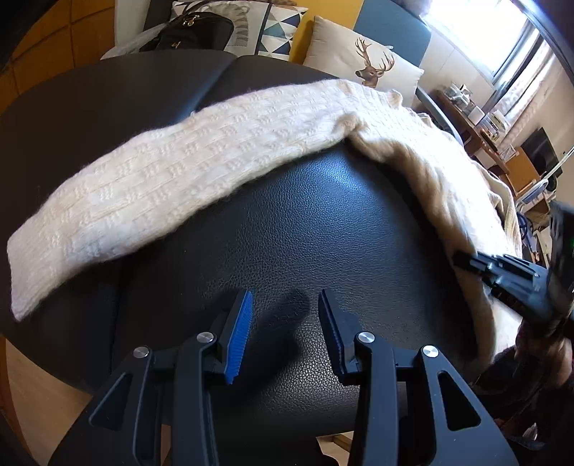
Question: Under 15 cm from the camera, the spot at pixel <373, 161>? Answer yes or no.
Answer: no

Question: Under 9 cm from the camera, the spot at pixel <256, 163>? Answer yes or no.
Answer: no

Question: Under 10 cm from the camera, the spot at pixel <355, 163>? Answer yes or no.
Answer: no

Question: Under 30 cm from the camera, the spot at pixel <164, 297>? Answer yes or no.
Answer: yes

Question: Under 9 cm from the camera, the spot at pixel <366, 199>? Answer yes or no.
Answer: no

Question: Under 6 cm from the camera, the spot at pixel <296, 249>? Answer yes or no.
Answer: no

